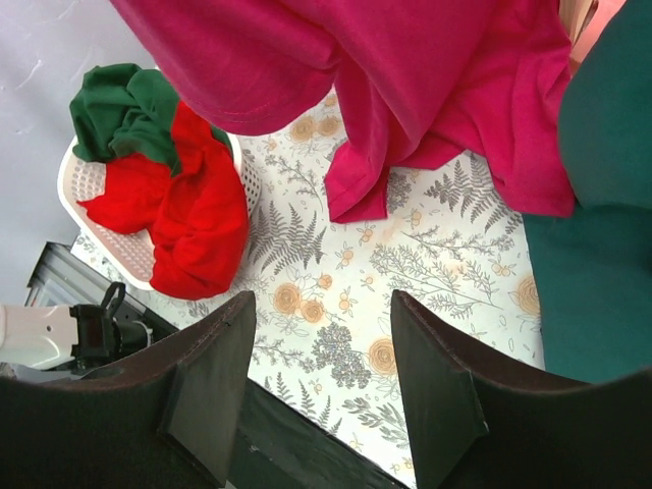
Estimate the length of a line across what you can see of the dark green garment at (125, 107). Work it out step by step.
Physical size ≈ 13.1 cm
Edge pixels: (125, 64), (125, 155)
Size in the image = 155 - 64 = 91 px
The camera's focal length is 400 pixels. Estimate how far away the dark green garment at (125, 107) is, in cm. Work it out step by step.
Distance from the camera = focal length × physical size / size in the image = 400 × 13.1 / 91 = 57.6 cm
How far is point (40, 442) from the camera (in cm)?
4.4
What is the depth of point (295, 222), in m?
0.54
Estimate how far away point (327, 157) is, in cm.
53.8
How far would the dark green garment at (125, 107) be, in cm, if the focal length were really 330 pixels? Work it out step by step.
Distance from the camera = focal length × physical size / size in the image = 330 × 13.1 / 91 = 47.5 cm
